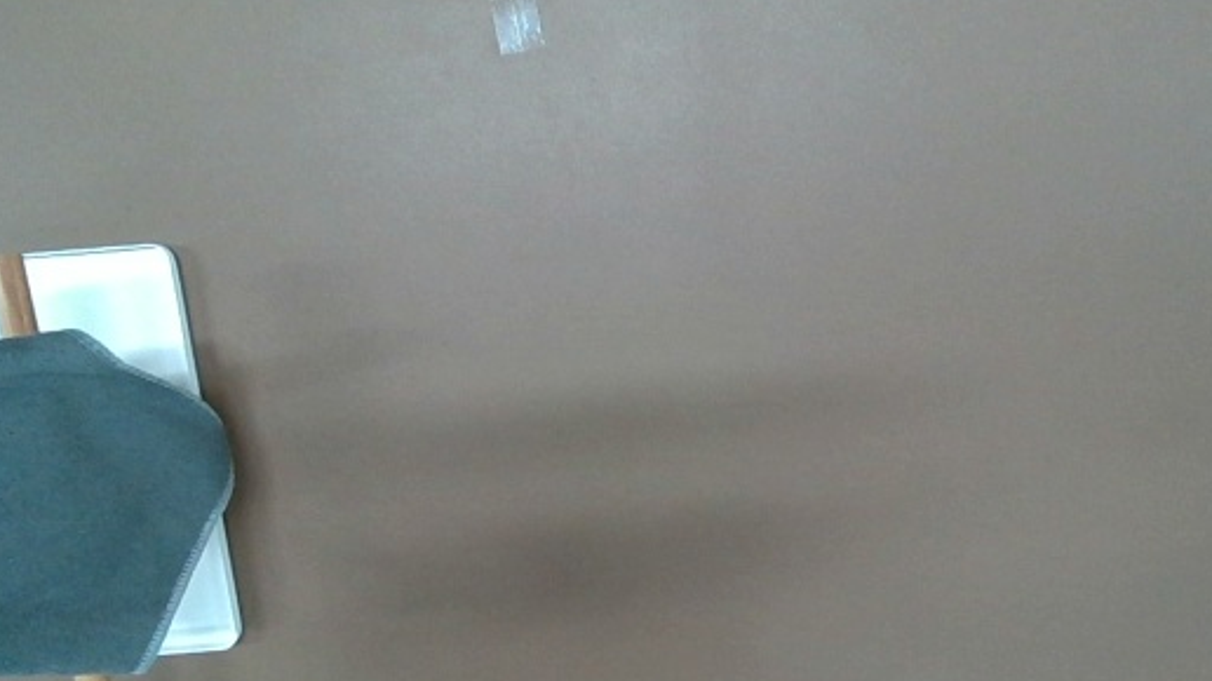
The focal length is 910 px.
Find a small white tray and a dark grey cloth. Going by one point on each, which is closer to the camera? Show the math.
Small white tray: at (118, 294), depth ≈ 50.4 cm
Dark grey cloth: at (50, 487), depth ≈ 41.8 cm
Depths: 41.8 < 50.4
Answer: dark grey cloth
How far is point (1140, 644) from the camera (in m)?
0.565
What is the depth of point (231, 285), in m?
0.508
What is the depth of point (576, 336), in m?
0.519
